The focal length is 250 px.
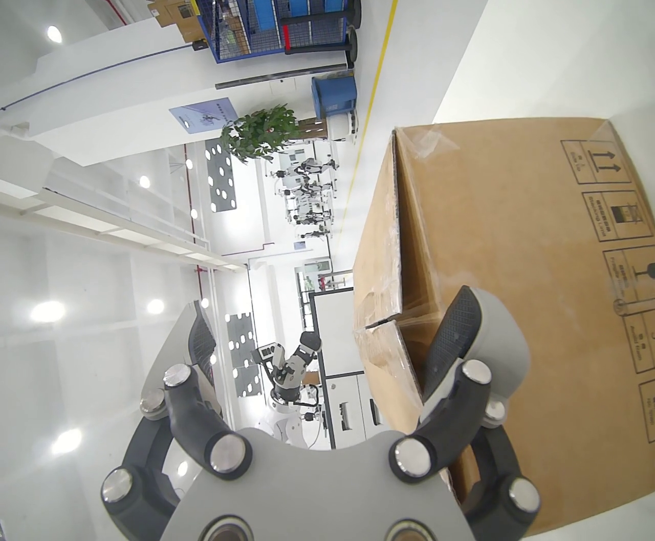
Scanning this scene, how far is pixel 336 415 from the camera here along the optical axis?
3.283ft

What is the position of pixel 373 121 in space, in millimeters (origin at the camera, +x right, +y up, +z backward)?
(600, 1719, -2763)

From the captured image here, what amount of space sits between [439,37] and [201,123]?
306.6cm

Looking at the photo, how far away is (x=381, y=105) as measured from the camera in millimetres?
2439

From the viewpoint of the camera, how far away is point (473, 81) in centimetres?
29.6

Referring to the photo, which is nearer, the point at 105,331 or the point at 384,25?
the point at 384,25

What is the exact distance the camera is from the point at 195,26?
2294 mm

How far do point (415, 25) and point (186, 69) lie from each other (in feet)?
8.49

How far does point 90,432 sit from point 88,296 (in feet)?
7.33

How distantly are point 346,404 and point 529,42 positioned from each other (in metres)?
1.09

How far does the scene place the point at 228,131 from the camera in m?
3.21

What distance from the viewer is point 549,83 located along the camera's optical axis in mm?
201

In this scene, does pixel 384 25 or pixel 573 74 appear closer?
pixel 573 74

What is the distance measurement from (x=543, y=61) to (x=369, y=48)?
10.809 feet

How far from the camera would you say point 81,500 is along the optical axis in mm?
3309

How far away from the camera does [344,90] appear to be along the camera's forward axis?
325.4 centimetres

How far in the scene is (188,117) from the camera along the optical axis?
308.7 centimetres

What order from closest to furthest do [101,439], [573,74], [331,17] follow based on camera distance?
1. [573,74]
2. [331,17]
3. [101,439]

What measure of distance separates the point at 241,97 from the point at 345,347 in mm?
3313

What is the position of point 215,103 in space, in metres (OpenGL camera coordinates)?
(-1.299, 2.088, -2.963)

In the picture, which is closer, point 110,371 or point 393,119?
point 393,119

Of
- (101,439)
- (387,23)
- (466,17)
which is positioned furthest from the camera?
(101,439)

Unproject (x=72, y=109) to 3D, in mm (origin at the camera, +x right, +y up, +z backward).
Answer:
(-2983, 1982, -2720)
